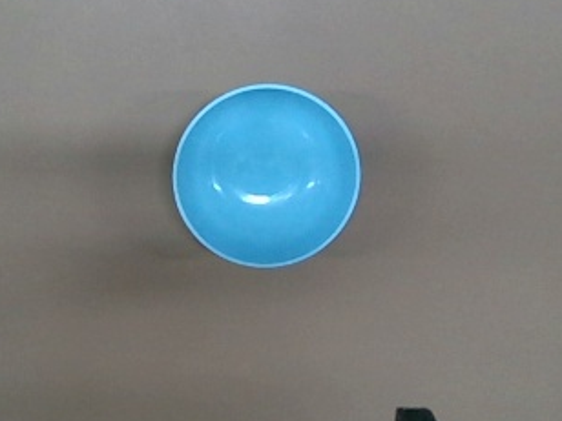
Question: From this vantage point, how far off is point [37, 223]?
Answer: Point [37, 223] sits about 54.6cm away.

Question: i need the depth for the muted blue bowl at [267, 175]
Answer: I'd estimate 54.4cm.

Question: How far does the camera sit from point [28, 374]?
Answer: Close to 58.0cm.

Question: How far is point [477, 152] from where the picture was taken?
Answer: Approximately 56.9cm.

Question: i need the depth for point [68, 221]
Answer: The camera is 54.9cm from point [68, 221].

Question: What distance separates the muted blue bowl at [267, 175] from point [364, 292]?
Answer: It's about 13.1cm.

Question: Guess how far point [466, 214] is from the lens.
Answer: Around 58.3cm.

